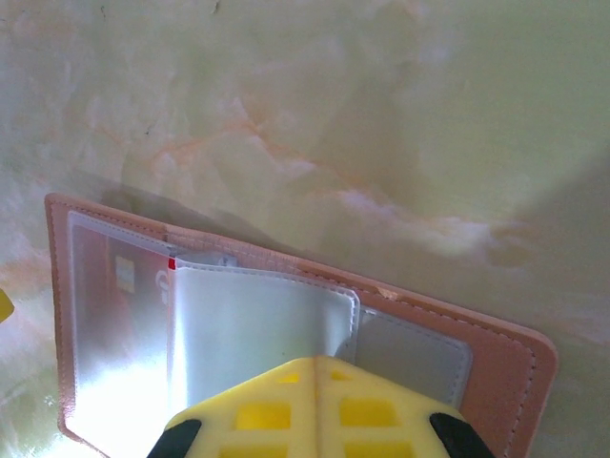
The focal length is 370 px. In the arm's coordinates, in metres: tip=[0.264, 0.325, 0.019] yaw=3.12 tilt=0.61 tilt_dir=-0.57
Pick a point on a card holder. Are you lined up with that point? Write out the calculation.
Card holder: at (496, 362)
Going straight down, the gripper lands at: (327, 363)
Gap right in the picture ≈ 0.040 m
Gap up in the picture ≈ 0.011 m
Picture right, in the arm's axes = (cos(yaw), sin(yaw)) = (cos(3.12), sin(3.12)) = (-1.000, 0.022)
Picture up, in the arm's axes = (-sin(yaw), cos(yaw)) = (-0.022, -1.000)
Move = gap right × picture right + gap up × picture up = 0.040 × (-1.000, 0.022) + 0.011 × (-0.022, -1.000) = (-0.040, -0.010) m
New position = tip + move = (0.264, 0.325) + (-0.040, -0.010) = (0.224, 0.315) m
Distance to move = √((-0.040)² + (-0.010)²) = 0.041 m
Lined up (within 0.02 m)? 0.041 ≥ 0.02, so no
